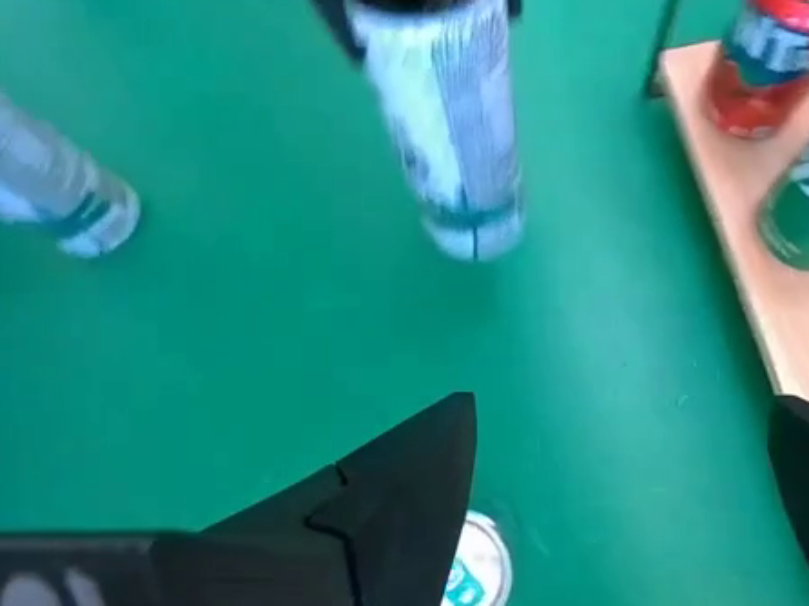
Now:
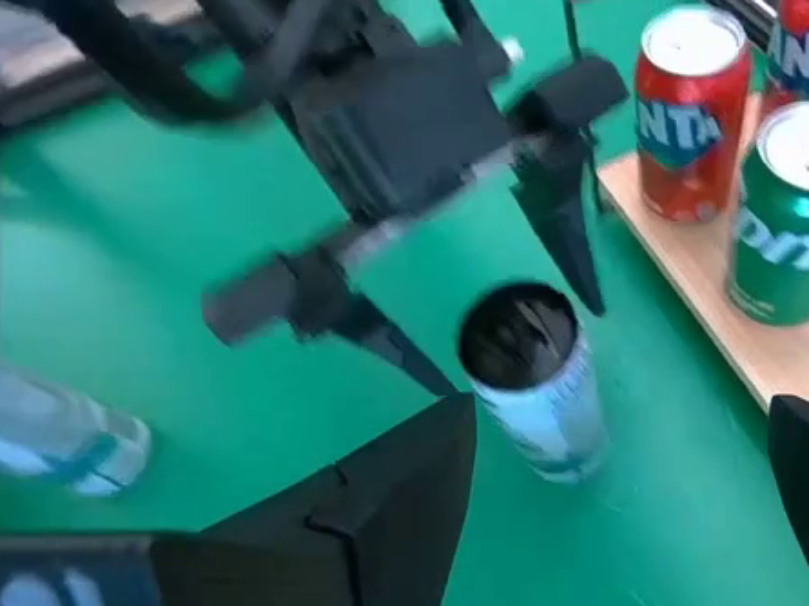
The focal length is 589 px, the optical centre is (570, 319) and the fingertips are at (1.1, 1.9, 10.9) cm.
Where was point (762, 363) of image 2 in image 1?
[769, 299]
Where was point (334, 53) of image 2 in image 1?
out of view
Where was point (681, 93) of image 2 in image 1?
[794, 15]
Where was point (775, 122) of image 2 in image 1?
out of view
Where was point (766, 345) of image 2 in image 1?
[776, 281]
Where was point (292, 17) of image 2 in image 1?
out of view
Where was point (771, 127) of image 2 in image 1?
out of view
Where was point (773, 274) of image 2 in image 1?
out of view
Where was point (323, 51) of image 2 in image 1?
out of view
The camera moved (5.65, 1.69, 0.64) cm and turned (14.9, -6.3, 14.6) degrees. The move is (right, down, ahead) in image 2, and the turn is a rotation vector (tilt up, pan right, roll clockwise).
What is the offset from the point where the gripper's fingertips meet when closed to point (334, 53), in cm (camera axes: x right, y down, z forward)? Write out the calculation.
Same point in image 1: out of view, so can't triangulate
Estimated depth: about 19.0 cm
Right of the camera = (x - centre x) * depth / focal length = (334 - 570) * 19.0 / 589 = -7.6 cm
Down from the camera = (y - centre y) * depth / focal length = (53 - 319) * 19.0 / 589 = -8.6 cm
From the fingertips = (right, down, depth) - fingertips = (-7.6, -8.6, 19.0) - (1.1, 1.9, 10.9) = (-8.7, -10.5, 8.1) cm
Between the fingers? no
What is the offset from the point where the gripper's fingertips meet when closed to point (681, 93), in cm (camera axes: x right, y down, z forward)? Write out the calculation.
Same point in image 1: (794, 15)
Lens distortion: small
Without the rotation = (794, 15) rotated by (-14.9, 6.3, -14.6) degrees = (782, 131)
Disparity in x = 782 - 681 = 101 px
Pixels from centre = 782 - 570 = 212 px
Depth = (focal length * move right - pixels from centre * move ahead) / disparity = (589 * 5.65 - 212 * 0.64) / 101 = (3327.85 - 135.68) / 101 = 3192.17 / 101 = 31.6 cm
Right of the camera = (x - centre x) * depth / focal length = (681 - 570) * 31.6 / 589 = 6.0 cm
Down from the camera = (y - centre y) * depth / focal length = (93 - 319) * 31.6 / 589 = -12.1 cm
From the fingertips = (right, down, depth) - fingertips = (6.0, -12.1, 31.6) - (1.1, 1.9, 10.9) = (4.9, -14.0, 20.7) cm
Between the fingers? no
